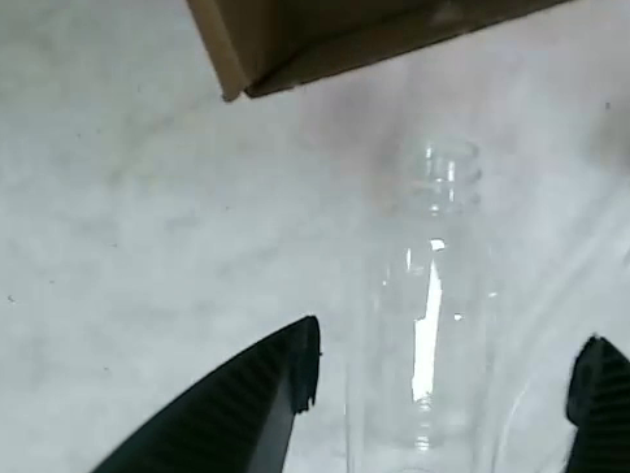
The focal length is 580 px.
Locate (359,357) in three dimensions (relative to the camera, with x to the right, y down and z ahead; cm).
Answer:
(1.4, 3.9, 18.7)

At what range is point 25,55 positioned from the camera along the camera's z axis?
0.157 meters

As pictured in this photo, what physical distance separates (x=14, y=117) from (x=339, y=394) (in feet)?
0.415

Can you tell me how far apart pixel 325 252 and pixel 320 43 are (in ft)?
0.197

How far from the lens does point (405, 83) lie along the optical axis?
15.0cm

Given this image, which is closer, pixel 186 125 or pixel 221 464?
pixel 221 464

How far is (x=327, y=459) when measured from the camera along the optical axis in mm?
206

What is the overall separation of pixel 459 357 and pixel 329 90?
9.3 centimetres

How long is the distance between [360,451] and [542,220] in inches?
4.00

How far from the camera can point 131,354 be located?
0.637ft

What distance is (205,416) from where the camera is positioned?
0.322 ft

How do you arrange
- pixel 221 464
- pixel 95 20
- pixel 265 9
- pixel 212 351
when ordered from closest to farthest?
pixel 221 464
pixel 265 9
pixel 95 20
pixel 212 351

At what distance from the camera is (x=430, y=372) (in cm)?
18.6

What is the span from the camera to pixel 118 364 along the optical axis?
0.644 ft

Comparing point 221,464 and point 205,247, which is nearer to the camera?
point 221,464

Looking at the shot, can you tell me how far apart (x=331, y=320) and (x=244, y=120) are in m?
0.066

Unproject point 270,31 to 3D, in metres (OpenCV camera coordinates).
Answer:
(-0.009, -0.042, 0.121)

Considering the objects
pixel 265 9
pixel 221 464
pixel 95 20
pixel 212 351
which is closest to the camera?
pixel 221 464

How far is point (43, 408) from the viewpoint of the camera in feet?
0.679

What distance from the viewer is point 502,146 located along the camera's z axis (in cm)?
15.4

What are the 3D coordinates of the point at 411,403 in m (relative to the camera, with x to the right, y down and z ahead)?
(0.032, 0.055, 0.192)

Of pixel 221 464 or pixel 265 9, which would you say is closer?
pixel 221 464

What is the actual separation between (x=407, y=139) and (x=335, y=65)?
5.5cm
